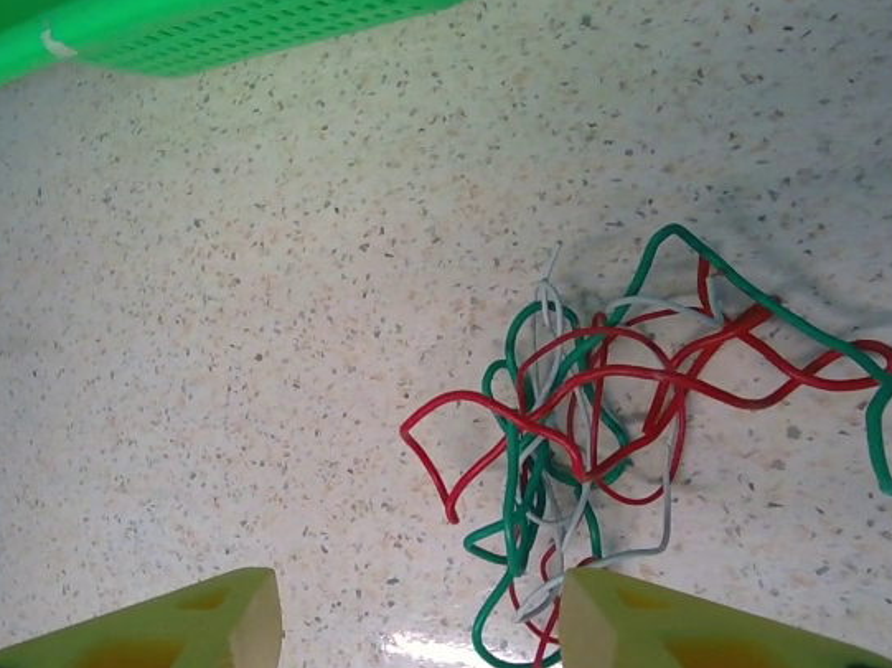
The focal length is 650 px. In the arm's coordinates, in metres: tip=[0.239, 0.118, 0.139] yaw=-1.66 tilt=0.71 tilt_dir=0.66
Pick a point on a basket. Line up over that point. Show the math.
Basket: pixel (152, 15)
Going straight down, the gripper lands at: (618, 482)
Gap right in the image ≈ -0.101 m
Gap up in the image ≈ 0.135 m
Image right, in the arm's axes = (cos(yaw), sin(yaw)) = (cos(-1.66), sin(-1.66)) = (-0.089, -0.996)
Image up, in the arm's axes = (-sin(yaw), cos(yaw)) = (0.996, -0.089)
Move = gap right * image right + gap up * image up = -0.101 * (-0.089, -0.996) + 0.135 * (0.996, -0.089) = (0.143, 0.089) m
Target = tip + move = (0.239, 0.118) + (0.143, 0.089) = (0.382, 0.207) m
Length of the move = sqrt(0.143^2 + 0.089^2) = 0.168 m
Lined up before the move (within 0.02 m)? 0.168 >= 0.02, so no
